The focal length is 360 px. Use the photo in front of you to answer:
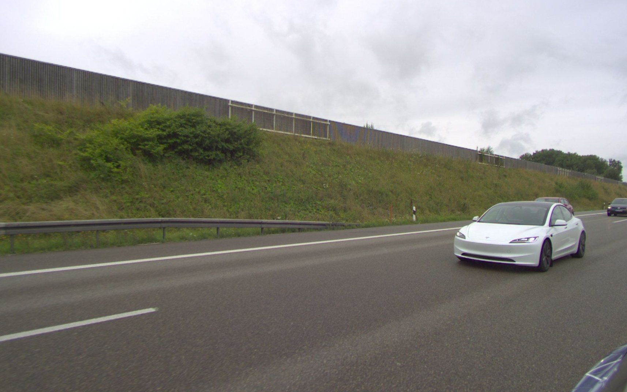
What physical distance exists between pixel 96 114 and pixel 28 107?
321 cm

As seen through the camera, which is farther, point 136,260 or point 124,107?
point 124,107

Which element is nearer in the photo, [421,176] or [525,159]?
[421,176]

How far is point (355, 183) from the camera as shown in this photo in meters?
26.9

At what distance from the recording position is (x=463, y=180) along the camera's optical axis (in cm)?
4131

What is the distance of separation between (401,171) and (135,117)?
77.8ft

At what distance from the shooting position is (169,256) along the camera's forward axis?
8756mm

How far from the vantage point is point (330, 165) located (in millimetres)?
28430

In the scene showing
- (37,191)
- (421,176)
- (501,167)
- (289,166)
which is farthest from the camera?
(501,167)

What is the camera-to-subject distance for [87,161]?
52.4ft

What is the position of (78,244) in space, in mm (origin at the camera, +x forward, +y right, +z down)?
(10664, -7001, 1384)

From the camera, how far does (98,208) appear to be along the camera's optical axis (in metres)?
14.2

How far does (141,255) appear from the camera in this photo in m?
8.97

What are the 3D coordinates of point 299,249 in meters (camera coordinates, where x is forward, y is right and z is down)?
(10.19, -0.39, 1.44)

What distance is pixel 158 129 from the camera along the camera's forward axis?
64.0 feet

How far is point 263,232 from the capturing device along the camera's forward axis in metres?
14.8

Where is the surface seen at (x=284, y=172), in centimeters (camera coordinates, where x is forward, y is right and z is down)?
(2316, -189, -143)

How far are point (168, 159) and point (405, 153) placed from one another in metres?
27.2

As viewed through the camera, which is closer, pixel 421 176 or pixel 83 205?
pixel 83 205

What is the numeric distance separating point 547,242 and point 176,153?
17.2 metres

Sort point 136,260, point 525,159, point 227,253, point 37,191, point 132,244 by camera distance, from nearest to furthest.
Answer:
point 136,260 < point 227,253 < point 132,244 < point 37,191 < point 525,159

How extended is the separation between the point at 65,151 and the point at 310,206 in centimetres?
1235

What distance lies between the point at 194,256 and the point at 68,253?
3.41 m
